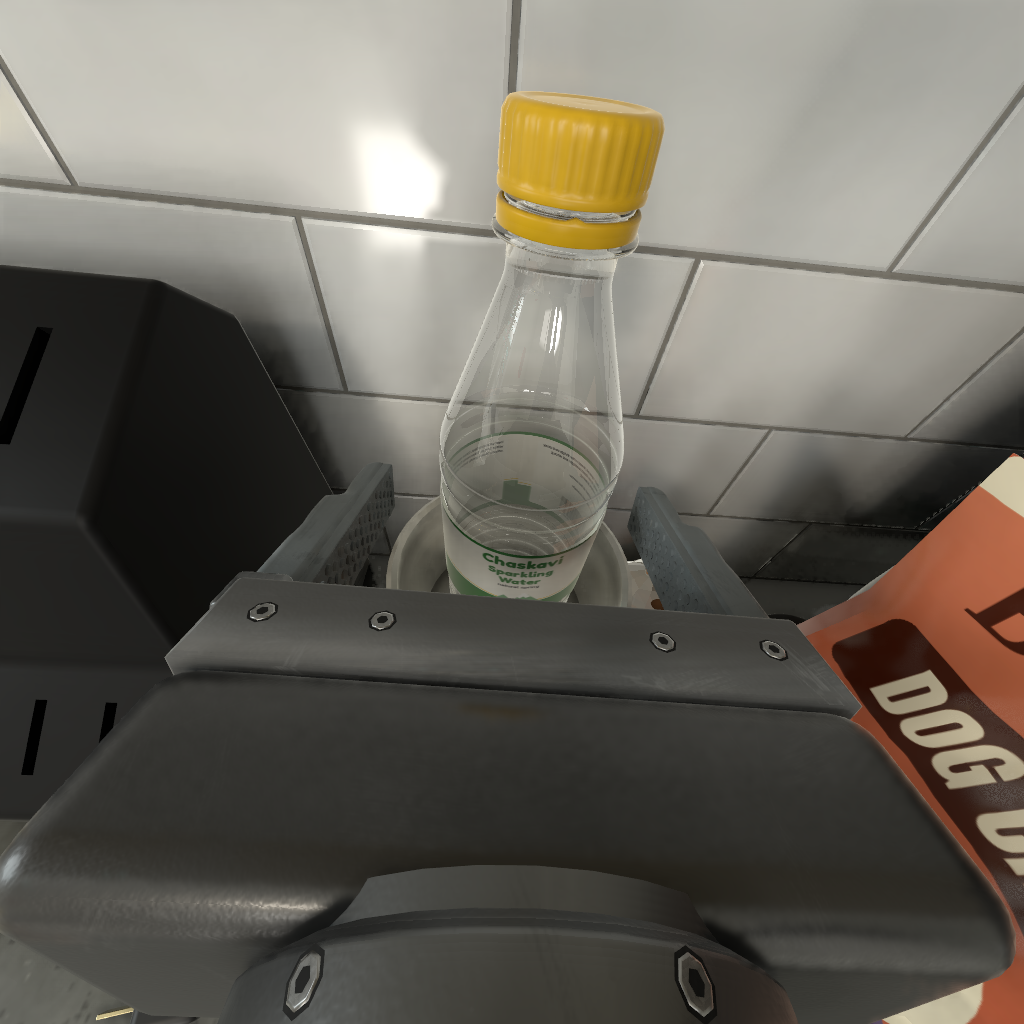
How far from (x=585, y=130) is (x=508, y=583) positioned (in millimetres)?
123

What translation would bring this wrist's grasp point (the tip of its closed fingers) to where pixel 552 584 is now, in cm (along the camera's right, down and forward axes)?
(1.5, 3.5, -1.0)

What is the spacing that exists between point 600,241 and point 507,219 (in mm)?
19

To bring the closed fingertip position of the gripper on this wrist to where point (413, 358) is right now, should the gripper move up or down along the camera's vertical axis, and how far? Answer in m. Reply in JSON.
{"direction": "up", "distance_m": 0.066}

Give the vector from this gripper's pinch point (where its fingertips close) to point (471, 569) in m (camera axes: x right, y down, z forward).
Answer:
(-0.017, 0.029, -0.013)

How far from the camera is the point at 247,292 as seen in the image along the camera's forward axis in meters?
0.17

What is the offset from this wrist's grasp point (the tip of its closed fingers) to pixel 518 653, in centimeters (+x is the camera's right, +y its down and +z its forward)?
(0.0, 3.0, -9.7)

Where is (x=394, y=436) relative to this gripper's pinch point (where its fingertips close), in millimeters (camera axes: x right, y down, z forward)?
(-68, -36, 60)

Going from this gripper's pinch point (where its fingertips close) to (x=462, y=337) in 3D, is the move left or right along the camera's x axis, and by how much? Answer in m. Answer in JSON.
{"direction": "left", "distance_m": 0.023}

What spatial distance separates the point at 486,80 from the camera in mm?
117

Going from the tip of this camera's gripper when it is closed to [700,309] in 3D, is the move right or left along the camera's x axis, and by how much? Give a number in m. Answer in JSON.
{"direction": "right", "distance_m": 0.079}

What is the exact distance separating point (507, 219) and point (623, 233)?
0.02 m

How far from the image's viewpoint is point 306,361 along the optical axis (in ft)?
0.62

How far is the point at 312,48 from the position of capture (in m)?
0.11

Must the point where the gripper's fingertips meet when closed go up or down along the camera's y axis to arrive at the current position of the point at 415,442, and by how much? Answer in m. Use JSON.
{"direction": "up", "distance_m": 0.033}

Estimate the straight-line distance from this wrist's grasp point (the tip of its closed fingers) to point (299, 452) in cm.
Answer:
10.7

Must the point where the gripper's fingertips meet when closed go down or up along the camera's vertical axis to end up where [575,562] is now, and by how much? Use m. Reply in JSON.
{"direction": "down", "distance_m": 0.026}

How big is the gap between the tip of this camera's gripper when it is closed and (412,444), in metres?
0.09

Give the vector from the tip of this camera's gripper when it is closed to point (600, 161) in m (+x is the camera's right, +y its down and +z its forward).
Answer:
(0.014, -0.054, -0.096)

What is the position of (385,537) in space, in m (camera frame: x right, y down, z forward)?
(-0.097, 0.020, 0.301)
